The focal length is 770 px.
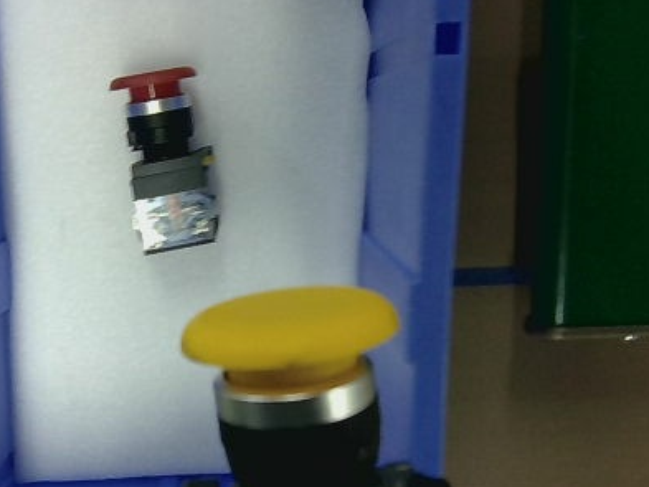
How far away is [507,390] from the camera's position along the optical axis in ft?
1.403

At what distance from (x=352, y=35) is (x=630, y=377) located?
24.2cm

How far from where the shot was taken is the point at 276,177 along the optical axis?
36.3cm

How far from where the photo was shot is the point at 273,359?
13.4cm

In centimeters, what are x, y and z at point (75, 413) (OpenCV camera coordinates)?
(-12.3, 8.4, 36.8)

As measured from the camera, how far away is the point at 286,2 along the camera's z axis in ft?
1.149

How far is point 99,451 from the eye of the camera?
14.64 inches

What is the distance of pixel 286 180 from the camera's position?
1.194 feet

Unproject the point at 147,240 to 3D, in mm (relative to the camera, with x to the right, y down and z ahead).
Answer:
(-78, -1, 333)

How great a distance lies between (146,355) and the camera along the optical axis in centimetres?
36.9

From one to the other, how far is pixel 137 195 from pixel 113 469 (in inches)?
5.64

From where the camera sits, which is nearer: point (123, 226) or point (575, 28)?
point (575, 28)

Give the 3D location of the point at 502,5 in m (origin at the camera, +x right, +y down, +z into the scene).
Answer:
(0.089, -0.119, 0.393)

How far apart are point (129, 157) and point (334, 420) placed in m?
0.252

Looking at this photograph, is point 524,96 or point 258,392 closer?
point 258,392

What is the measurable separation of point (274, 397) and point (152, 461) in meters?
0.270

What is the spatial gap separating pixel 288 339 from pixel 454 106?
14.5 cm

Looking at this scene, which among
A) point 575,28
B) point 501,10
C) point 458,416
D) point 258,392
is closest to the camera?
point 258,392

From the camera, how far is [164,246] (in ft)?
1.097

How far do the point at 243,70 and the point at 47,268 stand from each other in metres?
0.132

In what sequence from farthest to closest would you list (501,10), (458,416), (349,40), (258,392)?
(458,416) → (501,10) → (349,40) → (258,392)

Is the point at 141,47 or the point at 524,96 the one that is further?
the point at 524,96

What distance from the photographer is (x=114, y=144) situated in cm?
35.2
